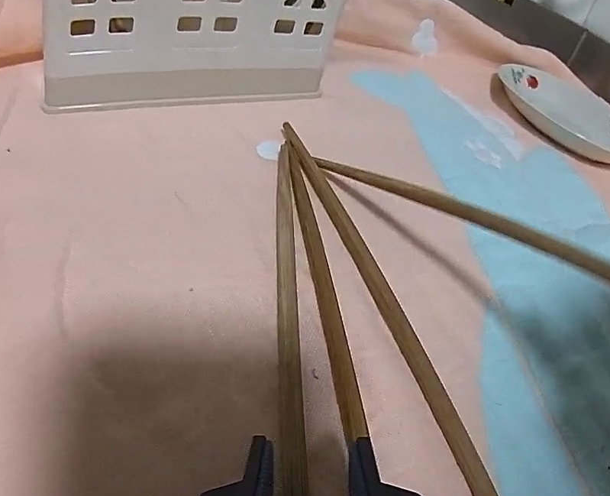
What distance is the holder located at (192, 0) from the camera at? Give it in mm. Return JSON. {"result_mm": 239}
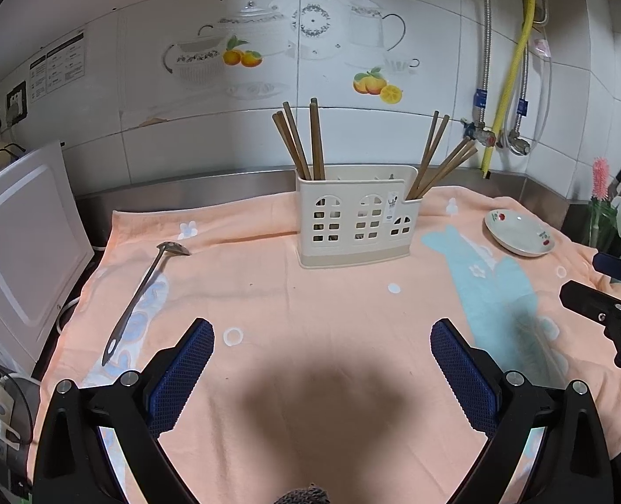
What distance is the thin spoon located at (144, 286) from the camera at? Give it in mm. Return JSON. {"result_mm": 350}
